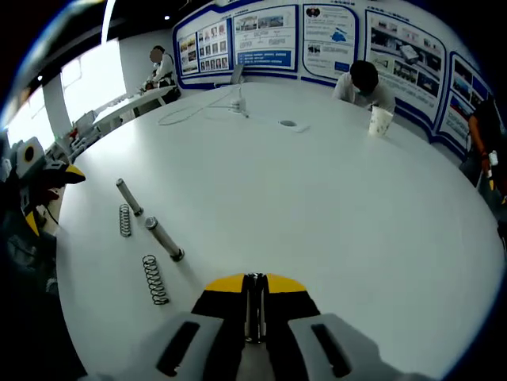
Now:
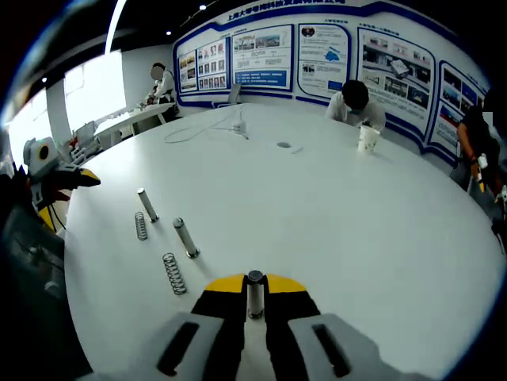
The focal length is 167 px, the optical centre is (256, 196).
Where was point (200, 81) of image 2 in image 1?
[201, 63]
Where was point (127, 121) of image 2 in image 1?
[126, 107]
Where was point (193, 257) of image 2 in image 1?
[177, 259]
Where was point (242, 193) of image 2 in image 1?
[238, 178]
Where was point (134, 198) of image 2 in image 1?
hidden
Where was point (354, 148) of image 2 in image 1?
[364, 129]
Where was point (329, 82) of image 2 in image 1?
[336, 63]
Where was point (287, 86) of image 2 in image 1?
[291, 67]
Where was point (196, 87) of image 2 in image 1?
[197, 69]
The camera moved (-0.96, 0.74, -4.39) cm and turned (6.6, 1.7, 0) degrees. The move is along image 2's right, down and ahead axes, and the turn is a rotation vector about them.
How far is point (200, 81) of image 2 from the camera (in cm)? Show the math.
Match in image 1: (201, 63)
Lens distortion: too large to triangulate
Depth by eye ~ 292.0 cm
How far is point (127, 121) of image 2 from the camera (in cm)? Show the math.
Match in image 1: (126, 107)
Lens distortion: too large to triangulate
Depth by eye ~ 145.1 cm
